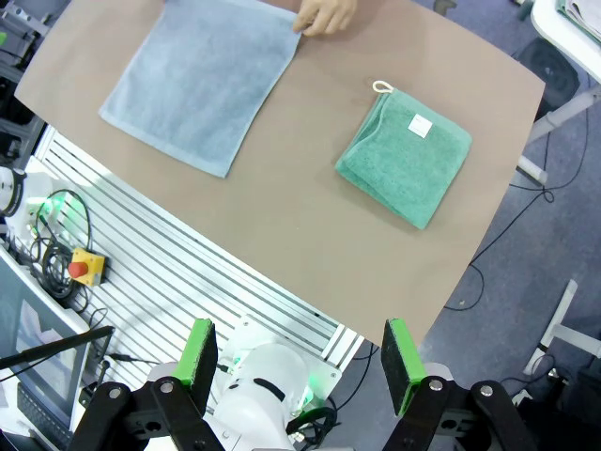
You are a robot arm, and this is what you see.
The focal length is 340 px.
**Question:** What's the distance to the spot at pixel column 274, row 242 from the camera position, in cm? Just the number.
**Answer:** 55.7

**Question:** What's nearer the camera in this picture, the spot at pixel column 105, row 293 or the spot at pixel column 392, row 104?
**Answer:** spot at pixel column 392, row 104

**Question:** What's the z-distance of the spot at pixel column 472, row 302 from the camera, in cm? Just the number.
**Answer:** 135.0

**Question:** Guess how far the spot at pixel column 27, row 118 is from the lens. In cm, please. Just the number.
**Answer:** 149.8

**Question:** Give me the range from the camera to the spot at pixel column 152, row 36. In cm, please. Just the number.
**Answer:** 60.6

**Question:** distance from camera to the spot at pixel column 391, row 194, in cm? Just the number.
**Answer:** 50.4

